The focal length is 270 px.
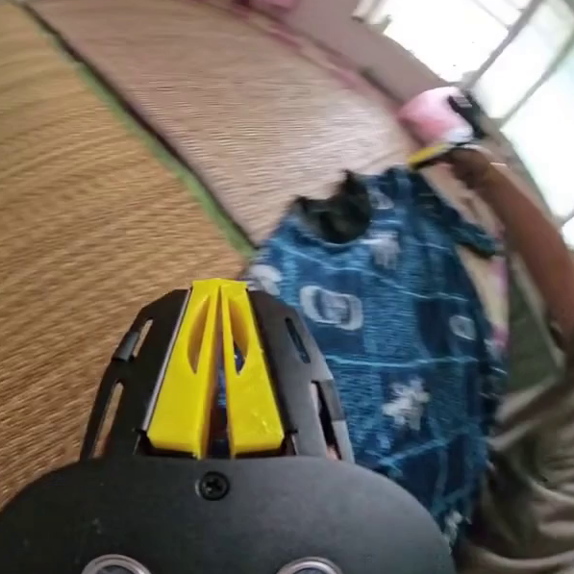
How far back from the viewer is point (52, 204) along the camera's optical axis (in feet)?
0.52

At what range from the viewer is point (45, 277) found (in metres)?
0.14

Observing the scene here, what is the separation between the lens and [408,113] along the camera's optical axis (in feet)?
3.20

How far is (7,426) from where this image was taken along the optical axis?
89mm

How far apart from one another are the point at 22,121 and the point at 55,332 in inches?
10.59

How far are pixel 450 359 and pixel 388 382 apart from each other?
142 mm

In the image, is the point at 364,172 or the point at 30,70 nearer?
the point at 30,70

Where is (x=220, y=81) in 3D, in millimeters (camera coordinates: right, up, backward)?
(-111, 418, -438)

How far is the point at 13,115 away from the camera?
16.3 centimetres

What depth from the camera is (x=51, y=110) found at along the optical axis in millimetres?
193

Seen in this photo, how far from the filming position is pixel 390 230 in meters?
0.43

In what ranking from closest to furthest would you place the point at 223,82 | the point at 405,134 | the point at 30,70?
the point at 30,70 < the point at 223,82 < the point at 405,134

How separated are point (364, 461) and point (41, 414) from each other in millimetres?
264

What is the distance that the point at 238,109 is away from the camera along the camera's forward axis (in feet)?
1.34

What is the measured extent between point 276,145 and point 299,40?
1.26 meters

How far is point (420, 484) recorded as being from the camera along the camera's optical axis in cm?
23.5

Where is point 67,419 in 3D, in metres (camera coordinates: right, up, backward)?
(-0.128, -0.085, -0.114)

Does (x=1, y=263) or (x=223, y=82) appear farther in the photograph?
(x=223, y=82)

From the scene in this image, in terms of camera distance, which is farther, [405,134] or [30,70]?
[405,134]

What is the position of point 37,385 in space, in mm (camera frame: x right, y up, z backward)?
(-150, -65, -112)

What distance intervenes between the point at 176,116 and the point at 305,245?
26.4 centimetres

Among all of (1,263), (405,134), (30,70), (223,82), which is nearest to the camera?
(1,263)

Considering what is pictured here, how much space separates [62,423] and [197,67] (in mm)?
639
